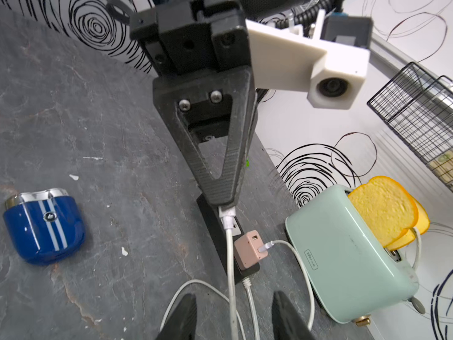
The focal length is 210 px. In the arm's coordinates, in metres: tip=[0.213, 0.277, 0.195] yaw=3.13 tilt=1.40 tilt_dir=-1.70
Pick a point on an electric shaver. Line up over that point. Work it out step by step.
Electric shaver: pixel (44, 224)
Going straight down, the gripper lands: below the picture
Gap right in the picture: about -0.122 m
Gap up in the picture: about 0.089 m
Picture right, in the arm's axes = (cos(yaw), sin(yaw)) = (cos(3.13), sin(3.13)) = (-1.000, 0.012)
Picture up, in the arm's axes = (-sin(yaw), cos(yaw)) = (-0.012, -1.000)
Move = gap right * picture right + gap up * picture up = -0.122 * (-1.000, 0.012) + 0.089 * (-0.012, -1.000) = (0.121, -0.090) m
Goal = tip + move = (0.213, 0.277) + (0.121, -0.090) = (0.334, 0.187) m
Length of the move = sqrt(0.121^2 + (-0.090)^2) = 0.151 m
Lined up before the move (within 0.02 m)? 0.151 >= 0.02, so no
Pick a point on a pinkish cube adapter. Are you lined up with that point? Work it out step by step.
Pinkish cube adapter: pixel (247, 251)
Going straight down, the gripper lands: below the picture
Gap right in the picture: about 0.105 m
Gap up in the picture: about 0.137 m
Picture right, in the arm's axes = (cos(yaw), sin(yaw)) = (cos(3.13), sin(3.13)) = (-1.000, 0.012)
Picture up, in the arm's axes = (-sin(yaw), cos(yaw)) = (-0.012, -1.000)
Move = gap right * picture right + gap up * picture up = 0.105 * (-1.000, 0.012) + 0.137 * (-0.012, -1.000) = (-0.107, -0.136) m
Goal = tip + move = (0.213, 0.277) + (-0.107, -0.136) = (0.106, 0.141) m
Length of the move = sqrt((-0.107)^2 + (-0.136)^2) = 0.173 m
Lined up (within 0.02 m)? 0.173 >= 0.02, so no
